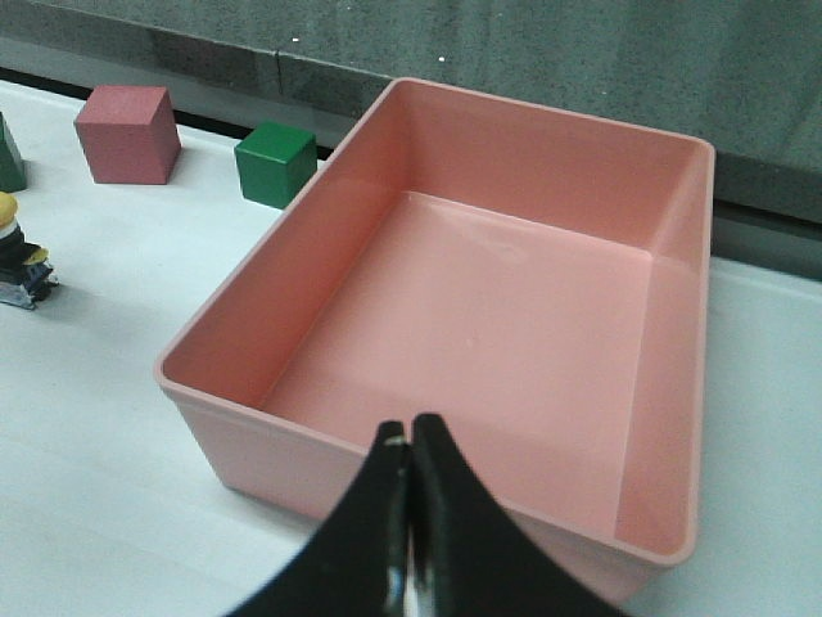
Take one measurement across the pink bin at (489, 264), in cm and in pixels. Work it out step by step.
True size ≈ 23.9 cm
Edges: (226, 280), (701, 379)
Size in pixels = √((701 − 226)² + (379 − 280)²) = 485 px
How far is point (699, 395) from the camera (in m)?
0.294
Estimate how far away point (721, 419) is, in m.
0.406
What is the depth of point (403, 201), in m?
0.545
